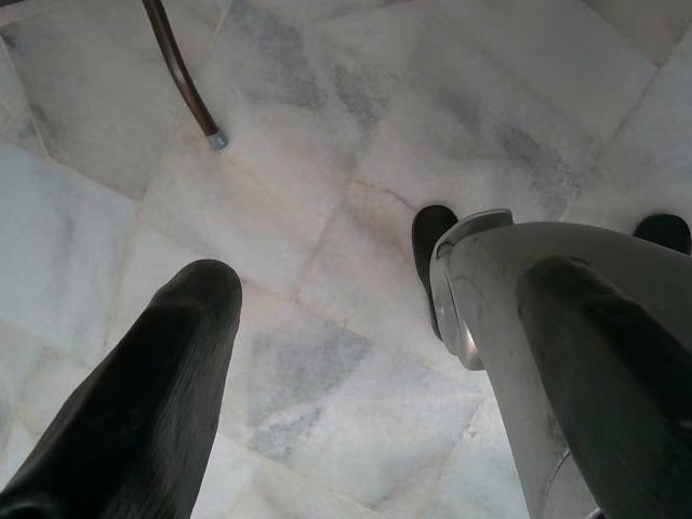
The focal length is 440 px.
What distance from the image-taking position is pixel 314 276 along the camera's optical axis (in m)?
0.613

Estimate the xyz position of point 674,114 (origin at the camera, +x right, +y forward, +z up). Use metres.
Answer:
(0.401, 0.543, 0.178)

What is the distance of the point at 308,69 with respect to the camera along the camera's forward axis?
1.909 feet

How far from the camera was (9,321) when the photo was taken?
0.680 m

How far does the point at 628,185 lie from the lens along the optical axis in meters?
0.560

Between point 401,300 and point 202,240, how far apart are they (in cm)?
29.1

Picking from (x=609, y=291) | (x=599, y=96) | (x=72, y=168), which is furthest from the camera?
(x=72, y=168)

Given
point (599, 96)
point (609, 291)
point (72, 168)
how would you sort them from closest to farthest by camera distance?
point (609, 291) → point (599, 96) → point (72, 168)

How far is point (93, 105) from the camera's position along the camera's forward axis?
0.619m

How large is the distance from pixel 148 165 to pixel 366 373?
1.389ft

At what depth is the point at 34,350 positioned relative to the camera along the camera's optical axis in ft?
2.233

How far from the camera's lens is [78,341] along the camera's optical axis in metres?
0.669

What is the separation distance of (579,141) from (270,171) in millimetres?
403

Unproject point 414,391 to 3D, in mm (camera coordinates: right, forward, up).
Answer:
(90, 617, -188)

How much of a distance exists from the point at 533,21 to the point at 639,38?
12.8 cm

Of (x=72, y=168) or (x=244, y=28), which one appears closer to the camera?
(x=244, y=28)

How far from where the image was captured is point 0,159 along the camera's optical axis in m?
0.649

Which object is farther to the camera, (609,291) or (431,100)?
(431,100)

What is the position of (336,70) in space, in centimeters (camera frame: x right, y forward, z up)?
(-1.7, 57.9, 24.6)

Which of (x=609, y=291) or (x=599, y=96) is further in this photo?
(x=599, y=96)

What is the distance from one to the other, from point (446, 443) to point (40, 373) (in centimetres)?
62.7

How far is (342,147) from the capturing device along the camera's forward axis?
589mm

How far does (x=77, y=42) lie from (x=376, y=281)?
53.1cm
